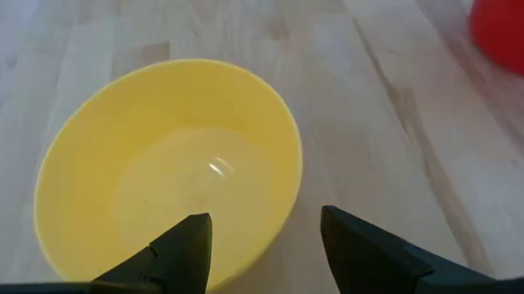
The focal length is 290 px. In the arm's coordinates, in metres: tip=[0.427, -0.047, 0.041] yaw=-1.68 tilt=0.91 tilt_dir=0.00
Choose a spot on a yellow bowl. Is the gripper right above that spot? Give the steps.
Yellow bowl: at (176, 147)
Spot straight below the gripper: (270, 249)
Gap right in the picture ≈ -0.051 m
Gap up in the picture ≈ 0.060 m
Picture right, in the arm's axes = (cos(yaw), sin(yaw)) = (cos(-1.68), sin(-1.68)) = (-0.109, -0.994)
Picture up, in the arm's axes = (-sin(yaw), cos(yaw)) = (0.994, -0.109)
Move = gap right × picture right + gap up × picture up = -0.051 × (-0.109, -0.994) + 0.060 × (0.994, -0.109) = (0.065, 0.044) m
New position = tip + move = (0.427, -0.047) + (0.065, 0.044) = (0.492, -0.003) m
Length of the move = √(0.065² + 0.044²) = 0.078 m
Lined up (within 0.02 m)? 0.078 ≥ 0.02, so no
